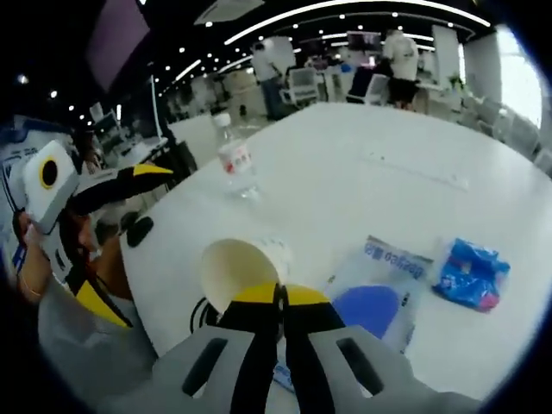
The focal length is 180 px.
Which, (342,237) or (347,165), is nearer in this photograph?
(342,237)

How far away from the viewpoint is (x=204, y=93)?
13.002 feet

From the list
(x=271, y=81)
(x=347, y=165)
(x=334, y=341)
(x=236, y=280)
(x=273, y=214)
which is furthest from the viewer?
(x=271, y=81)

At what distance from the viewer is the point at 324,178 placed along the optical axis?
37.3 cm

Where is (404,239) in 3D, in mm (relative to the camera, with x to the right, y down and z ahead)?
(184, 53, 220)

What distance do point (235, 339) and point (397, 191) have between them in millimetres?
346

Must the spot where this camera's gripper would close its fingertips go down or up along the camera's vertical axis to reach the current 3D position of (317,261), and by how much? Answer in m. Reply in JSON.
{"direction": "down", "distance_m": 0.024}

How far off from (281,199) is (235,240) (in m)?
0.24

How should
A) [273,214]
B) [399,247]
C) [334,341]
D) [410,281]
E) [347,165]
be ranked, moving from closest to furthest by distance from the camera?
[334,341]
[410,281]
[399,247]
[273,214]
[347,165]

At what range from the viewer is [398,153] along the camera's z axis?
387mm

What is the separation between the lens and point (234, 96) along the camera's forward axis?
4173 millimetres

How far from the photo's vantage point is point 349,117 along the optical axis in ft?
2.14

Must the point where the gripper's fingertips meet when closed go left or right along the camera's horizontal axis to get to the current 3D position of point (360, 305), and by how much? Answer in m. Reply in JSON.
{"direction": "right", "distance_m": 0.078}

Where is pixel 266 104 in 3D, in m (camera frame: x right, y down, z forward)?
(-0.273, -1.981, 3.281)

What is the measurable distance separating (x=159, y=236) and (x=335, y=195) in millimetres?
391

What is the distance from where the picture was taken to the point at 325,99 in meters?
3.04

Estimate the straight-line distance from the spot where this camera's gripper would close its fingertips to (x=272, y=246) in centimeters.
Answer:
2.9

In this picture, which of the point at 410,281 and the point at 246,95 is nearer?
the point at 410,281

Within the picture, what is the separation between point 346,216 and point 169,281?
12.70 inches

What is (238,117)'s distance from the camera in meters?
4.40

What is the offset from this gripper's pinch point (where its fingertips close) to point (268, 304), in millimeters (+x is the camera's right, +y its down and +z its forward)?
(-17, -4, -46)

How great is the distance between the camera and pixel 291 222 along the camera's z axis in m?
0.30

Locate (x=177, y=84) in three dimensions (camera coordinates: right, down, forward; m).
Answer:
(-2.696, -3.147, 3.484)

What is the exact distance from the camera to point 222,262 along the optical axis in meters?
0.13

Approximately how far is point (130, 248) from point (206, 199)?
25.4 cm

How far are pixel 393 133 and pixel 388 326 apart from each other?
22.24 inches

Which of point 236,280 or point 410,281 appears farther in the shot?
point 410,281
